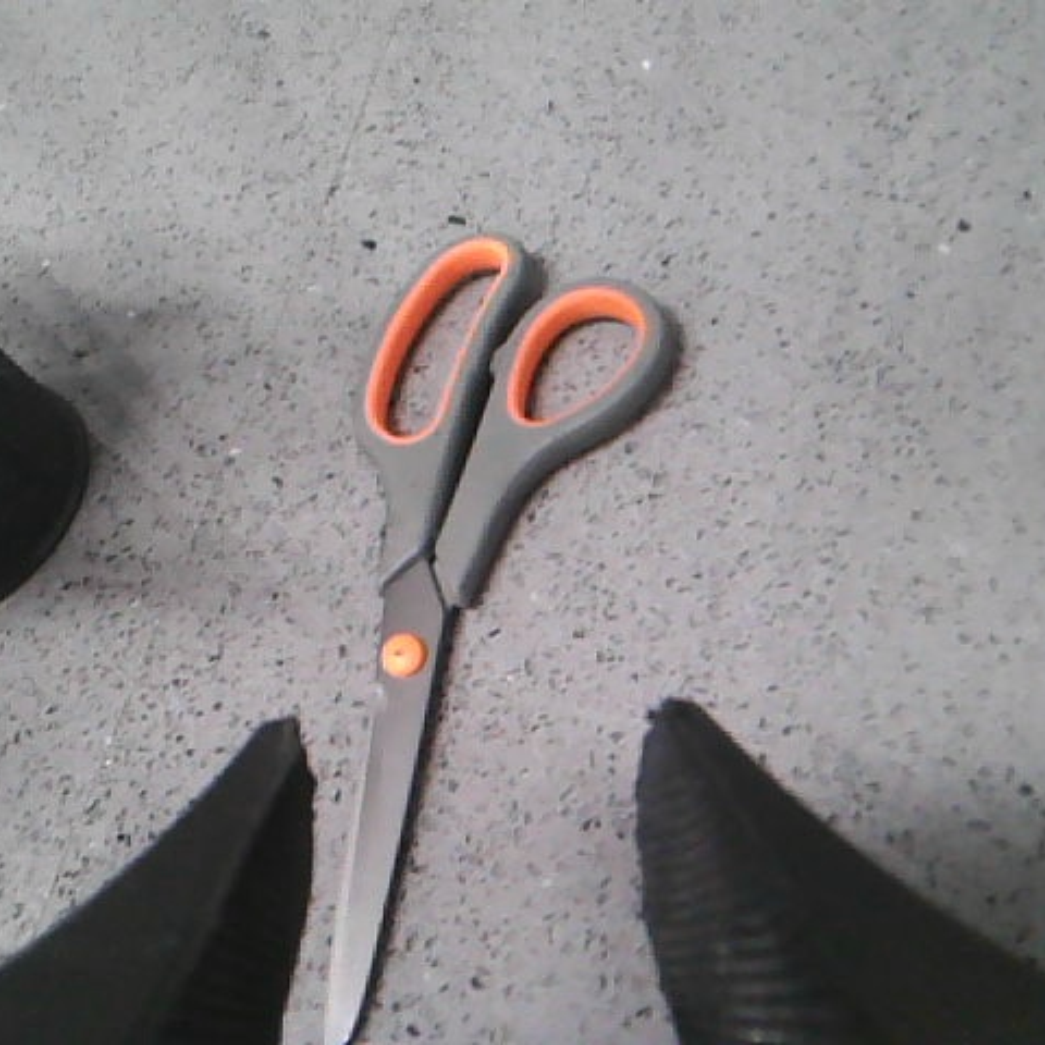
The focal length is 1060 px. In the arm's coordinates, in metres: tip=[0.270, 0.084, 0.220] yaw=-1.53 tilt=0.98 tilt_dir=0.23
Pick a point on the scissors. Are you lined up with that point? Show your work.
Scissors: pixel (460, 477)
Going straight down, the gripper lands at: (645, 963)
Offset right in the image ~ -0.031 m
Offset up in the image ~ 0.110 m
Image right, in the arm's axes = (cos(yaw), sin(yaw)) = (cos(-1.53), sin(-1.53)) = (0.041, -0.999)
Image up, in the arm's axes = (-sin(yaw), cos(yaw)) = (0.999, 0.041)
Move = offset right * image right + offset up * image up = -0.031 * (0.041, -0.999) + 0.110 * (0.999, 0.041) = (0.109, 0.035) m
Target = tip + move = (0.270, 0.084) + (0.109, 0.035) = (0.379, 0.119) m
Distance to move = sqrt(0.109**2 + 0.035**2) = 0.114 m
Lined up (within 0.02 m)? 0.114 >= 0.02, so no
